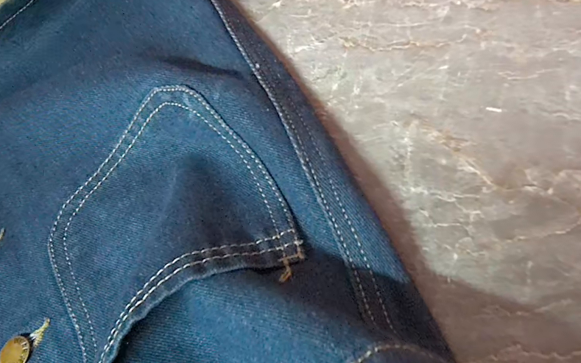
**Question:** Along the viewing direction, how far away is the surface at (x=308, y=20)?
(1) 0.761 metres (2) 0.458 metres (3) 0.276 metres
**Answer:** 3

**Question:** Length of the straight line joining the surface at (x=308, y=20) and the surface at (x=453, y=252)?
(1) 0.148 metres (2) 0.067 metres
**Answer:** 1

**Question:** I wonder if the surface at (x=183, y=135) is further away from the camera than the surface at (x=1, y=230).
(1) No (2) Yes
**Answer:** 1

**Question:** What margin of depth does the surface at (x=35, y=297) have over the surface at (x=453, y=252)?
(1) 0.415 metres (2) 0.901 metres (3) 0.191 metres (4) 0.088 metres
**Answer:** 4

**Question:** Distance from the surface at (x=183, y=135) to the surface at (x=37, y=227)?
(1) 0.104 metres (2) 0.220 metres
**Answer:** 1

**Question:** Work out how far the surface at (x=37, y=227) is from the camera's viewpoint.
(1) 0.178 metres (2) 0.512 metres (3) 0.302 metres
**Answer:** 3

